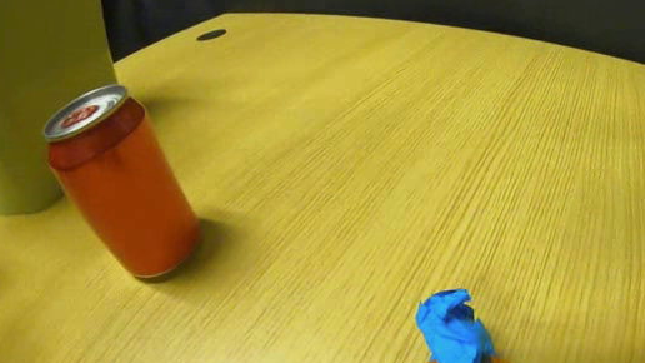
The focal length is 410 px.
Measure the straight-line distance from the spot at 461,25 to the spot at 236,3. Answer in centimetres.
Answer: around 49.9cm
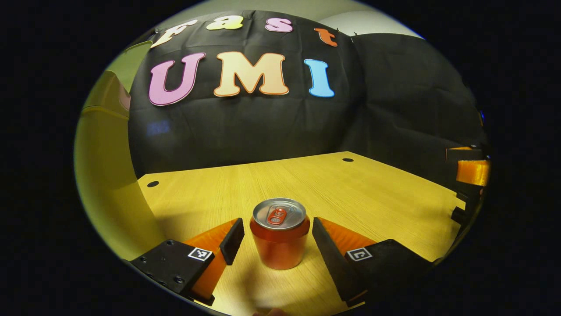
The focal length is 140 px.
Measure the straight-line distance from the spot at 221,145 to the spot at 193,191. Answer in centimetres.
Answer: around 27.5cm
